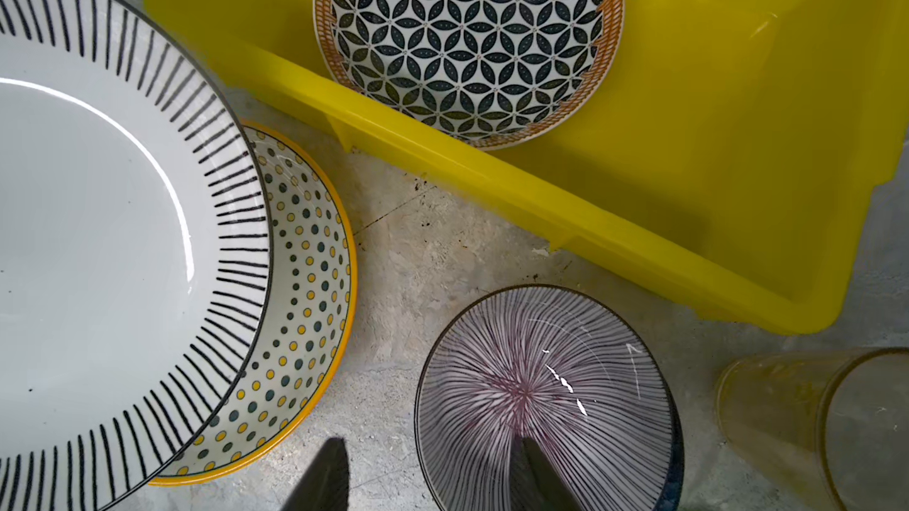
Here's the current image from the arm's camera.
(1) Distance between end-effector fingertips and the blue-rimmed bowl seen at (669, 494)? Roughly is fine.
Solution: 6 inches
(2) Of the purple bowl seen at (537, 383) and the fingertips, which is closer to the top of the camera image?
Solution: the purple bowl seen at (537, 383)
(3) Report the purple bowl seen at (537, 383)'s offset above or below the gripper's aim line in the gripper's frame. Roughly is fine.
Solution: 4 inches down
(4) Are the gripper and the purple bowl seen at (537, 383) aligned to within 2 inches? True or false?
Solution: false
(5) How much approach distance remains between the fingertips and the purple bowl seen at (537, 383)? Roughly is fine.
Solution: 4 inches
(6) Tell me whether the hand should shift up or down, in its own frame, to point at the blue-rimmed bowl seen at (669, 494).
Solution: down
